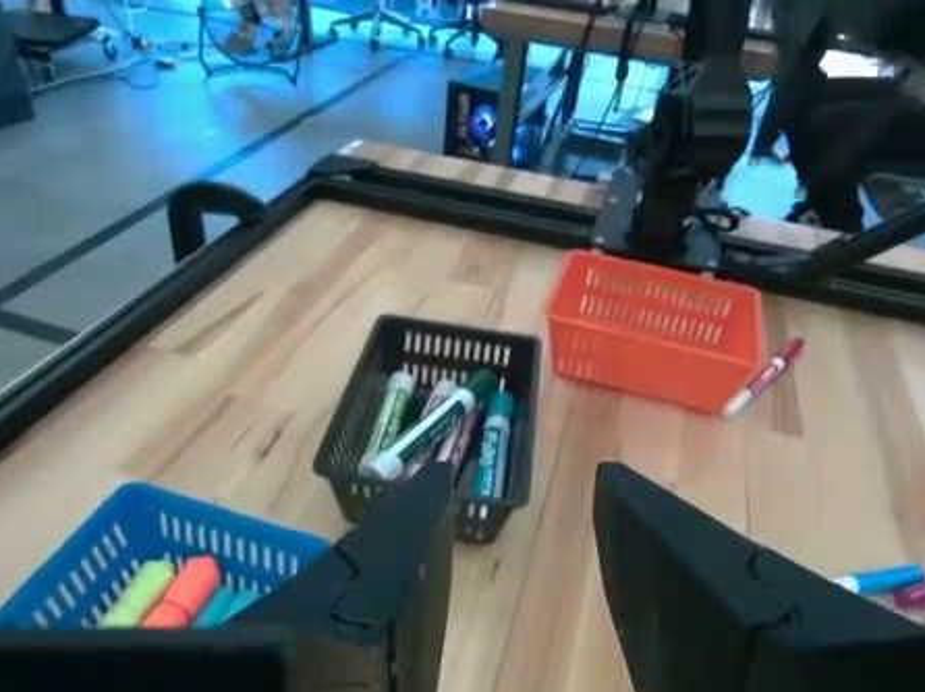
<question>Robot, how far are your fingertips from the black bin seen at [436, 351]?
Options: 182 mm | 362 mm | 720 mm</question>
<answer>362 mm</answer>
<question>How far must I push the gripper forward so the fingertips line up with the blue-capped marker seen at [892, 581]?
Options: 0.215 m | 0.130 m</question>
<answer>0.215 m</answer>
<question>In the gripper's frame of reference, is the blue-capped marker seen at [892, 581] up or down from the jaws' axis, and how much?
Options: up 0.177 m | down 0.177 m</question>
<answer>down 0.177 m</answer>
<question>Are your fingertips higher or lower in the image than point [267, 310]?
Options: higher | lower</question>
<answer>lower</answer>
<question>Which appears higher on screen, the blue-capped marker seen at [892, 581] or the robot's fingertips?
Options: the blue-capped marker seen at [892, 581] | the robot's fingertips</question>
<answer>the robot's fingertips</answer>
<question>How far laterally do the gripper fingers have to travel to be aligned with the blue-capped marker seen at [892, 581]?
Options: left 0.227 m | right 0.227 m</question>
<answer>right 0.227 m</answer>
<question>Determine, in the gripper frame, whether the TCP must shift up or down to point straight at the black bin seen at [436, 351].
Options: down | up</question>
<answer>down</answer>
